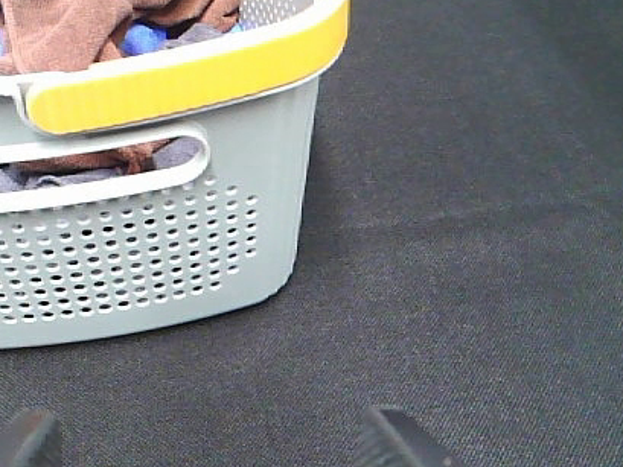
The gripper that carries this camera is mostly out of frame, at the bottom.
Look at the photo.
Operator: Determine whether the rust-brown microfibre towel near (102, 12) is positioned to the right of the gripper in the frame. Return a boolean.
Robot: false
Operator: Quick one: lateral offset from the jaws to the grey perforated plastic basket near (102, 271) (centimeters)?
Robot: 4.8 cm to the left
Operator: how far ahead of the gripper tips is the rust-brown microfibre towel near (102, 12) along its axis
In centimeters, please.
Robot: roughly 35.8 cm
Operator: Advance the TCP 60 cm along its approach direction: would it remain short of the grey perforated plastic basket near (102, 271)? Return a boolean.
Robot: false
